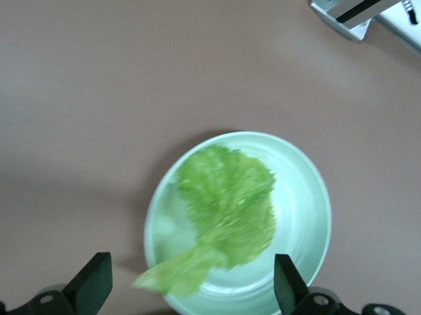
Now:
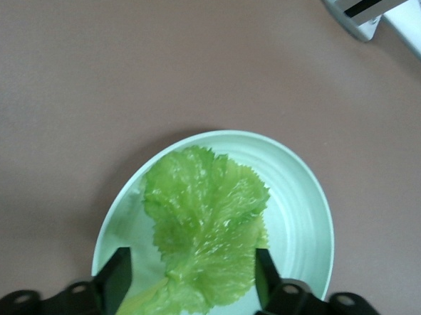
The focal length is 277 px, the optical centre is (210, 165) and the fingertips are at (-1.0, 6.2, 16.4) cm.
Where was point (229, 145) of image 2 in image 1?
[241, 142]
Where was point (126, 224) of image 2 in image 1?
[166, 205]
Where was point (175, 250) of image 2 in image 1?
[203, 223]
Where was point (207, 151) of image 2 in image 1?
[223, 148]
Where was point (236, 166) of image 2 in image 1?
[246, 158]
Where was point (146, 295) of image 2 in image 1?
[182, 255]
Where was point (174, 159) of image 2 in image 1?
[198, 156]
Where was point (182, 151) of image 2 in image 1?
[203, 150]
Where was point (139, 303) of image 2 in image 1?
[177, 261]
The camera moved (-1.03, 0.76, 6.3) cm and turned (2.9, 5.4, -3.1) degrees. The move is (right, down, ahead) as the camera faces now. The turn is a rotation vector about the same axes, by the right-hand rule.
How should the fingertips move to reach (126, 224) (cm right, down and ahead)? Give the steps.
Match in image 1: (166, 205)
Lens distortion: small
Without the rotation = (166, 205) rotated by (-2.9, -5.4, 3.1) degrees = (136, 217)
Shift in x = 136 - 126 = 10 px
Pixels from centre = 136 - 210 = -74 px
Depth = (focal length * move right - pixels from centre * move ahead) / shift = (277 * (-1.03) - (-74) * 6.3) / 10 = (-285.31 - (-466.2)) / 10 = 180.89 / 10 = 18.1 cm
Right of the camera = (x - centre x) * depth / focal length = (126 - 210) * 18.1 / 277 = -5.5 cm
Down from the camera = (y - centre y) * depth / focal length = (224 - 165) * 18.1 / 277 = 3.9 cm
Offset = (right, down, depth) - fingertips = (-5.5, 3.9, 18.1) - (-1.0, 6.2, 16.4) = (-4.5, -2.3, 1.7) cm
Is that point where the fingertips would close? no
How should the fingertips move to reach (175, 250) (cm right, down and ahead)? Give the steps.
Match in image 1: (203, 223)
Lens distortion: small
Without the rotation = (203, 223) rotated by (-2.9, -5.4, 3.1) degrees = (173, 237)
Shift in y = 237 - 250 = -13 px
Pixels from centre = 237 - 165 = 72 px
Depth = (focal length * move down - pixels from centre * move ahead) / shift = (277 * 0.76 - 72 * 6.3) / (-13) = (210.52 - 453.6) / (-13) = -243.08 / (-13) = 18.7 cm
Right of the camera = (x - centre x) * depth / focal length = (175 - 210) * 18.7 / 277 = -2.4 cm
Down from the camera = (y - centre y) * depth / focal length = (250 - 165) * 18.7 / 277 = 5.7 cm
Offset = (right, down, depth) - fingertips = (-2.4, 5.7, 18.7) - (-1.0, 6.2, 16.4) = (-1.4, -0.5, 2.3) cm
Is that point where the fingertips would close? no
